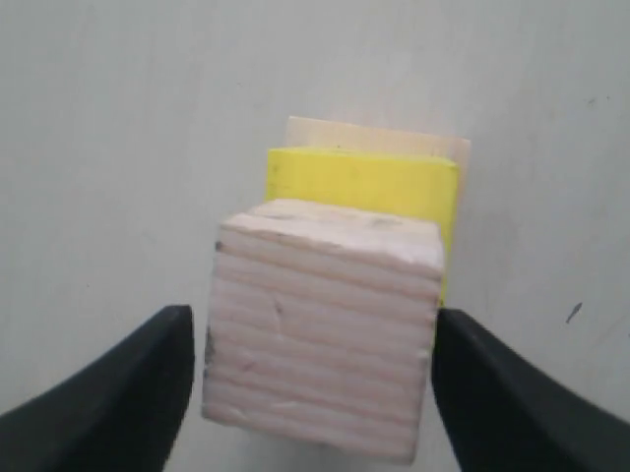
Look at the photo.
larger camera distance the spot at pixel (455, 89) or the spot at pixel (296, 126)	The spot at pixel (455, 89)
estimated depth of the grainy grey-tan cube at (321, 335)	4 inches
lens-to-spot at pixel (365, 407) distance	4 inches
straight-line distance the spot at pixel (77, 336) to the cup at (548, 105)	Not in the image
